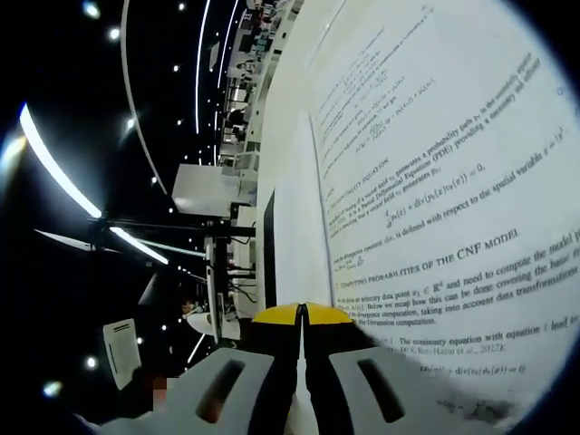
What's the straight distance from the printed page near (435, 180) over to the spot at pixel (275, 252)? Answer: 10.1 inches.
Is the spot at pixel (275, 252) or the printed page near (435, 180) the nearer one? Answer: The printed page near (435, 180).
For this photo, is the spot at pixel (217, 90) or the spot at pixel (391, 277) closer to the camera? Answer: The spot at pixel (391, 277).
